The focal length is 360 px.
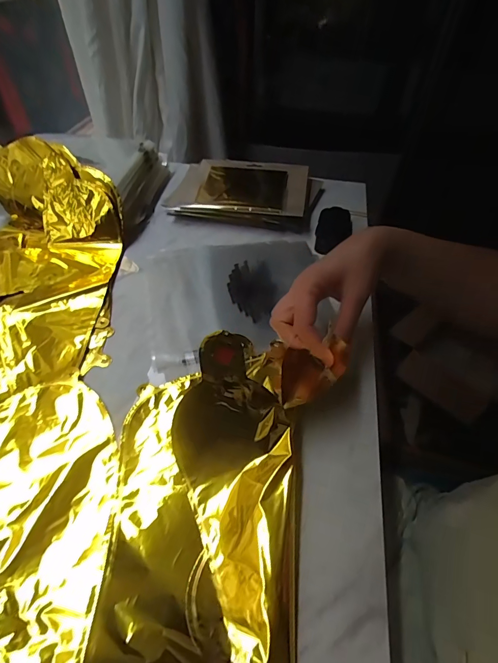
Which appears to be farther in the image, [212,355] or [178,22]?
[178,22]

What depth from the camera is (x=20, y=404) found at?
350mm

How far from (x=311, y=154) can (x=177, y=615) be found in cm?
102.5

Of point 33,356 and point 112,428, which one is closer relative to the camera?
point 112,428

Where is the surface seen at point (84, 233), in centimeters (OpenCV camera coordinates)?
(-23.9, -14.2, 51.9)

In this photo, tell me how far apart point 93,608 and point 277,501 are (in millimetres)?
150

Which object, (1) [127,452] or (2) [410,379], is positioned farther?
(2) [410,379]

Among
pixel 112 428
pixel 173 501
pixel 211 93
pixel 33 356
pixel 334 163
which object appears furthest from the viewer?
pixel 334 163

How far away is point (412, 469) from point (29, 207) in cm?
75.6

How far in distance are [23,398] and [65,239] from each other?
0.27 meters

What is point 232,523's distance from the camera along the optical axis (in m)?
0.29

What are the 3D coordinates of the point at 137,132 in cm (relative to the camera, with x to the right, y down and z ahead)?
(-25.9, -46.2, 83.1)

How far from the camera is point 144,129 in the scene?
0.83m

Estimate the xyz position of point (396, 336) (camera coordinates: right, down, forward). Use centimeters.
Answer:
(38.1, 1.4, 92.3)

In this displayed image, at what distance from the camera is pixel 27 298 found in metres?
0.45

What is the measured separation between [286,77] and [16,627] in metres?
1.28

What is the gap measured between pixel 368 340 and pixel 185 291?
0.24m

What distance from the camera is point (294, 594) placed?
26.1 cm

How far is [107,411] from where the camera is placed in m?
0.36

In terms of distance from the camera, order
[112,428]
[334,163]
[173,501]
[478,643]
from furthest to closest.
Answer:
[334,163]
[112,428]
[173,501]
[478,643]

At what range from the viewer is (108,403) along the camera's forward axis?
0.36m

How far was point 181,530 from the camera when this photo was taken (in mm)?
290

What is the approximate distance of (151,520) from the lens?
0.29 metres
